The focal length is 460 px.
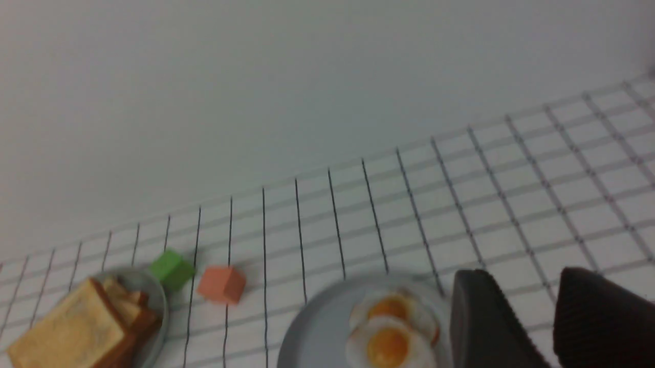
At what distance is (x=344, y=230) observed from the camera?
0.545m

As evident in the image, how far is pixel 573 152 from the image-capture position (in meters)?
0.508

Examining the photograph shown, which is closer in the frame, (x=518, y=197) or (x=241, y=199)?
(x=518, y=197)

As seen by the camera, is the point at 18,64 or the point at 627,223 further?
the point at 18,64

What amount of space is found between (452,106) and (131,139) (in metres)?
0.401

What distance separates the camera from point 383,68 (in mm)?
530

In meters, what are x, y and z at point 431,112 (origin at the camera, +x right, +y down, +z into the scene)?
(0.119, -0.101, 0.589)

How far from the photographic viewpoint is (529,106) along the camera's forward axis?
56.9 cm

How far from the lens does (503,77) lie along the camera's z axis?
55.8 cm

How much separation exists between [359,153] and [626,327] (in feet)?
1.754

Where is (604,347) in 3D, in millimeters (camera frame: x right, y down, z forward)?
(52, 30, 91)

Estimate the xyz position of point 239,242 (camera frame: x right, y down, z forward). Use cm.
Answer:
(-12.4, 6.3, 58.9)

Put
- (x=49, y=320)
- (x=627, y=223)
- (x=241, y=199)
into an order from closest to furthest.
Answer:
(x=627, y=223), (x=49, y=320), (x=241, y=199)

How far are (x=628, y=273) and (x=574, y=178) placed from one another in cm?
11.5

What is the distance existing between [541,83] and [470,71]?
95mm

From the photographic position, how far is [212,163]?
0.626m

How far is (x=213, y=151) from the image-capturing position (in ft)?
1.991

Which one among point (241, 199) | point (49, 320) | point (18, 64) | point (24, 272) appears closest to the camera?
point (18, 64)

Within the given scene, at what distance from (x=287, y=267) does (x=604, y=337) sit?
1.534 feet

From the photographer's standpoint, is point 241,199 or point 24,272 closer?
point 241,199

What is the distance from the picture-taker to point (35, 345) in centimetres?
51.4

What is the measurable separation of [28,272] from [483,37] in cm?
71.0

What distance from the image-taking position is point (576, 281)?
0.101 meters
